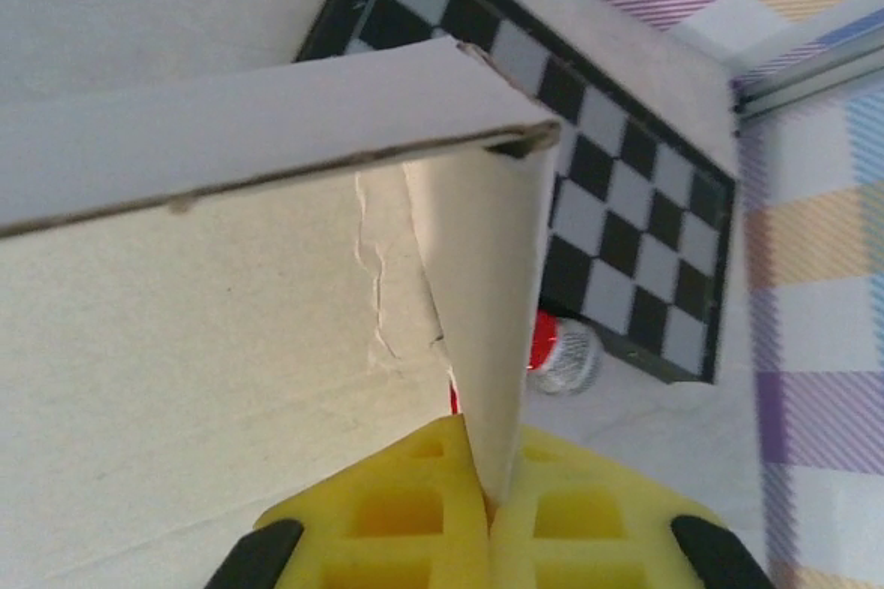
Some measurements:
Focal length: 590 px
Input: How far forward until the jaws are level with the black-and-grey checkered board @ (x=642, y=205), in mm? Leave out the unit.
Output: 328
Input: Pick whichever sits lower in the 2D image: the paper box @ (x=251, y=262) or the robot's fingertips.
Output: the robot's fingertips
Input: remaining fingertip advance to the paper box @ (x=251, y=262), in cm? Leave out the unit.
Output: 18.8
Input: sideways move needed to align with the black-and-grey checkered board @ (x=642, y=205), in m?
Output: 0.120 to the right
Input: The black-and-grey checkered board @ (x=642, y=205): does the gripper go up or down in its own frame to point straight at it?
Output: down
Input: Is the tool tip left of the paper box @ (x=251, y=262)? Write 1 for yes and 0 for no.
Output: 0
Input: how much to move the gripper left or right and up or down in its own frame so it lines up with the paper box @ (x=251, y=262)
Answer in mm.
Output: 113 to the left, 69 down
